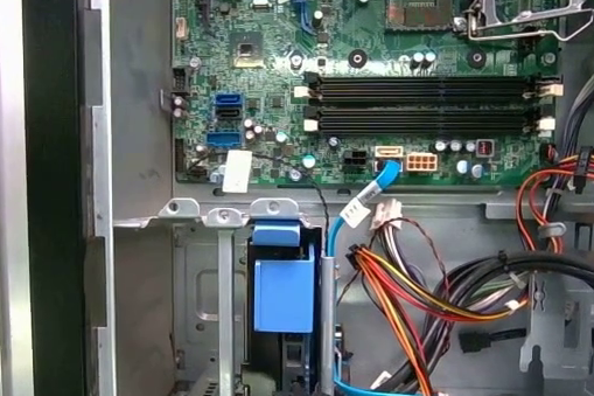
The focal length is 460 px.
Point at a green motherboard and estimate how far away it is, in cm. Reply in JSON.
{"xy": [328, 61], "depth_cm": 29.9}
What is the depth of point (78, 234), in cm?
15.5
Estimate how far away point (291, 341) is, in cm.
17.2
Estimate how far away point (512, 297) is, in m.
0.281
